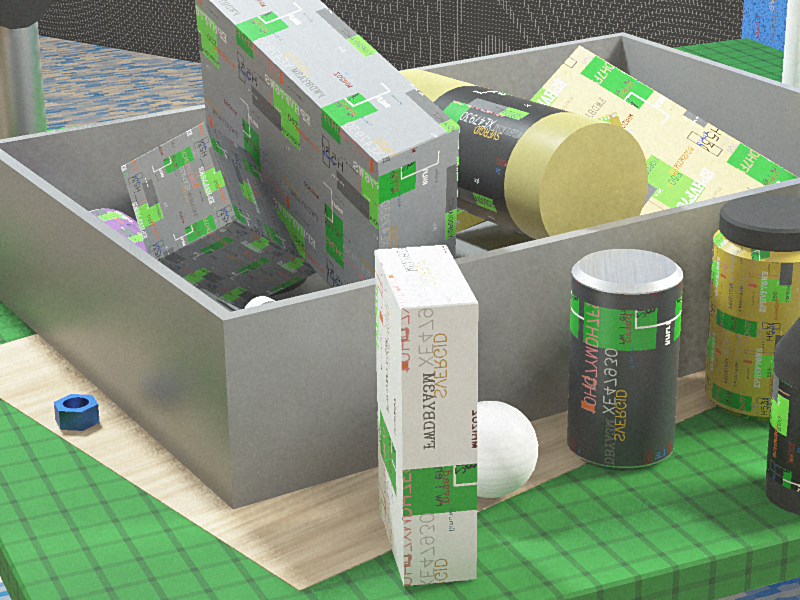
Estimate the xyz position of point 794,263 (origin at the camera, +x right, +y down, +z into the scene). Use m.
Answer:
(0.242, -0.022, 1.103)

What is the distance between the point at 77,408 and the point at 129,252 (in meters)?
0.11

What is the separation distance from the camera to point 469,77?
60.06 inches

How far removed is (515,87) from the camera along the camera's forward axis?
1.55 metres

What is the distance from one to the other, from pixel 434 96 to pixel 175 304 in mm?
305

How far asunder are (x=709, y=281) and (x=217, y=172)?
1.096 feet

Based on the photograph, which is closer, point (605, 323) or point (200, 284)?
point (605, 323)

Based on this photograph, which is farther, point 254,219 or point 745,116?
point 745,116

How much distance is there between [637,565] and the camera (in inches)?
38.89

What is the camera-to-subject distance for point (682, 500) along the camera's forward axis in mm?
1056

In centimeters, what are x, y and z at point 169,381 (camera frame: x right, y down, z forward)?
(-14.0, 5.0, 109.3)

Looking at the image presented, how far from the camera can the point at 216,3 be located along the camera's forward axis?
3.908 ft

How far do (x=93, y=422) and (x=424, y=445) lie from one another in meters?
0.30

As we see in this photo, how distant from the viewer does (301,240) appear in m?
1.22

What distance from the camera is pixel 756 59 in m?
1.99

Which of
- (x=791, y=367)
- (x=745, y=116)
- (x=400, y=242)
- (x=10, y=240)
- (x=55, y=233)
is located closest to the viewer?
(x=791, y=367)

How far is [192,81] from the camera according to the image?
432.3 cm
